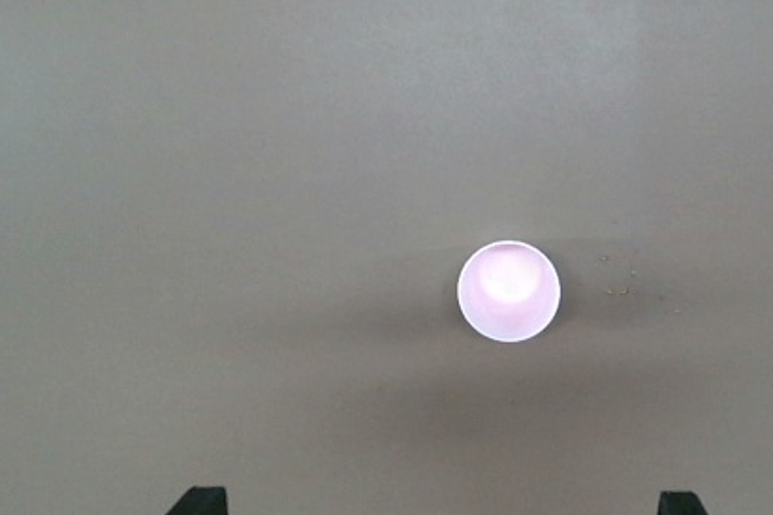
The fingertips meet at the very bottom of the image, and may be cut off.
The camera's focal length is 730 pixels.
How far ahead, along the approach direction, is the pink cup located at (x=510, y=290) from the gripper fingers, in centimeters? 43.1 cm.
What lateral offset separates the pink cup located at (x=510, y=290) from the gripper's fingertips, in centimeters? Right by 2.4 cm.
